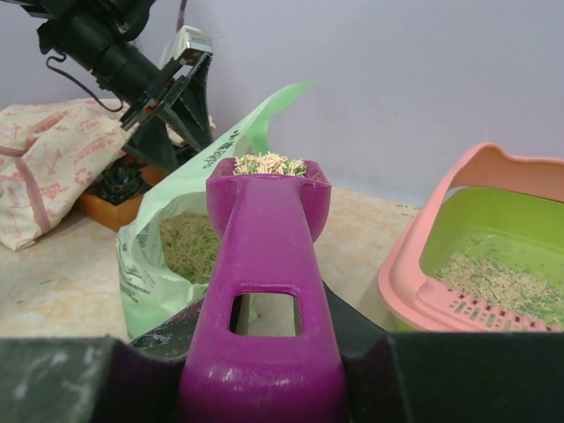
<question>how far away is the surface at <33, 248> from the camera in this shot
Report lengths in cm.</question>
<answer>58.1 centimeters.</answer>
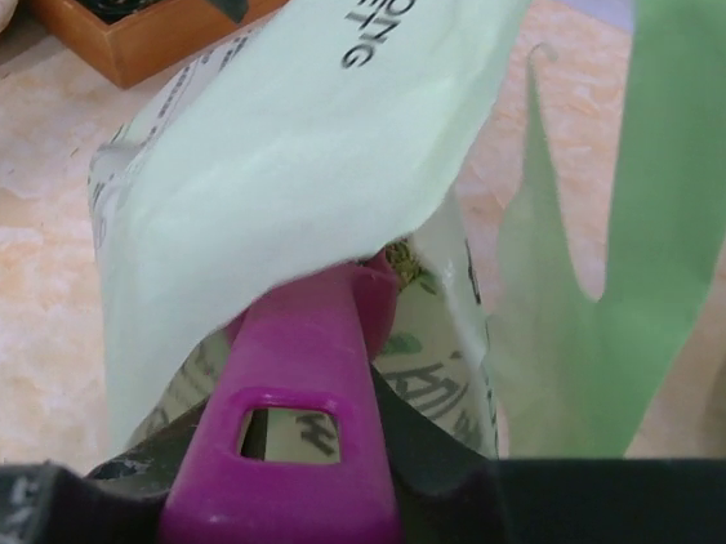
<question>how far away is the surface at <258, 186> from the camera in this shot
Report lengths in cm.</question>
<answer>10.2 centimeters.</answer>
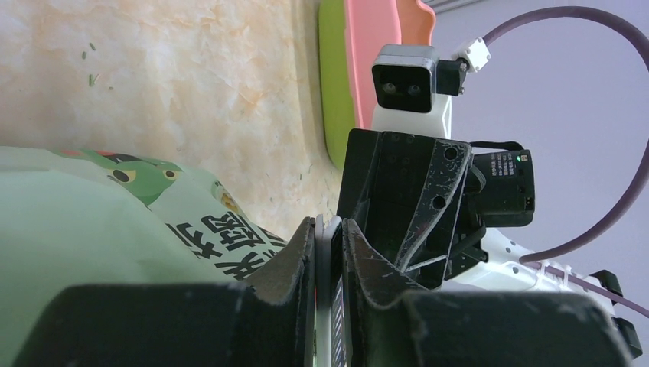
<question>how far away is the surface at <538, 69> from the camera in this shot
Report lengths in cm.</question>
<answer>75.8 centimeters.</answer>
